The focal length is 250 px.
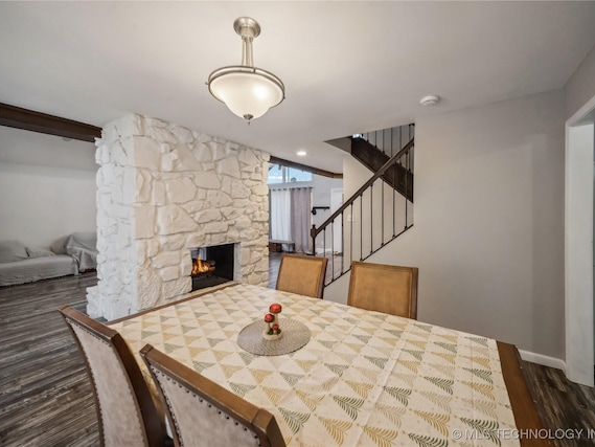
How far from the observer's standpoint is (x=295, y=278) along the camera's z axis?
6.72ft

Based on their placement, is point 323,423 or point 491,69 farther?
point 491,69

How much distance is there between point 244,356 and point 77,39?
194 centimetres

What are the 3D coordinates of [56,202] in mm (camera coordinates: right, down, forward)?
(-5106, -448, 5647)

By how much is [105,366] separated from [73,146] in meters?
5.44

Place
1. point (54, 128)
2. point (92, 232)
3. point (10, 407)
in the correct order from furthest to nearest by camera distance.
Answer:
point (92, 232) → point (54, 128) → point (10, 407)

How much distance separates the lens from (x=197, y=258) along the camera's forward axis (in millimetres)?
3761

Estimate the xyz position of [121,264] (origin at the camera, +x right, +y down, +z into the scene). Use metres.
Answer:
(-1.86, 0.43, 2.78)

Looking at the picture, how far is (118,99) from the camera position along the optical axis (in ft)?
7.46

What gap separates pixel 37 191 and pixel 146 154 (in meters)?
4.67

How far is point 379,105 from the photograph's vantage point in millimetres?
2266

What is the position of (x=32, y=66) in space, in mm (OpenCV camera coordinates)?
(-1786, -1065, 1803)

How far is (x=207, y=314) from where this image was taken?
152cm

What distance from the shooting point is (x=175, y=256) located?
288 centimetres

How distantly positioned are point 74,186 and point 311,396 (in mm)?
7281

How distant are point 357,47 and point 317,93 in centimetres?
62

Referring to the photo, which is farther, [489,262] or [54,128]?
[54,128]

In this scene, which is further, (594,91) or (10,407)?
(10,407)

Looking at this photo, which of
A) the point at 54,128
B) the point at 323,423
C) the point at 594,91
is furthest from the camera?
the point at 54,128

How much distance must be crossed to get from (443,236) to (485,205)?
0.44 m

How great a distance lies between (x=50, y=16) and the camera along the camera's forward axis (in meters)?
1.34

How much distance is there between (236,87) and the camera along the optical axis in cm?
124

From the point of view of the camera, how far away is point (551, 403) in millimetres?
1630
